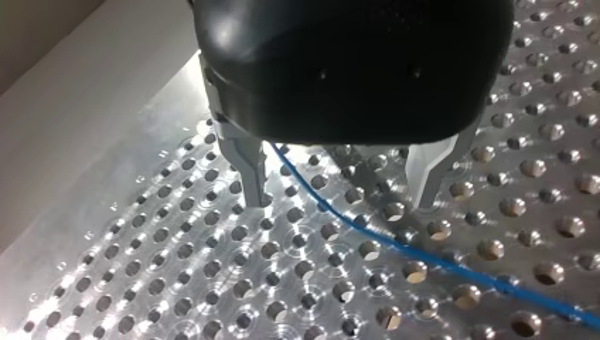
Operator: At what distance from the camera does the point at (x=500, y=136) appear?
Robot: 7.2 inches
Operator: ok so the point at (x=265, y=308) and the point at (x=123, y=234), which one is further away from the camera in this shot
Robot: the point at (x=123, y=234)
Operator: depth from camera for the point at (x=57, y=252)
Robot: 9.3 inches
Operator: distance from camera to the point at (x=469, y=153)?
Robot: 7.2 inches
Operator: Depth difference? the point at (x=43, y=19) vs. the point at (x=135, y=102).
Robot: 18.7 inches
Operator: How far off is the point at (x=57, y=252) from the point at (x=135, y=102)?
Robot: 57.9 inches
